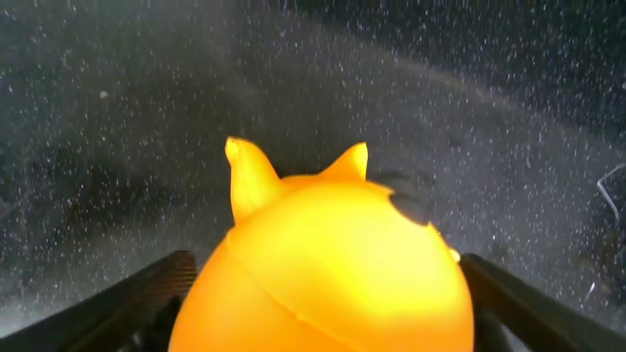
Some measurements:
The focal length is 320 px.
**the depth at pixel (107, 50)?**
19 cm

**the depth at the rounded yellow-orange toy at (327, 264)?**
6 cm

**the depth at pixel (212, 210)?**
18 cm

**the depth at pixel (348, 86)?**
19 cm

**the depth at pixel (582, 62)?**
19 cm

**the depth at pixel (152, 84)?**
18 cm

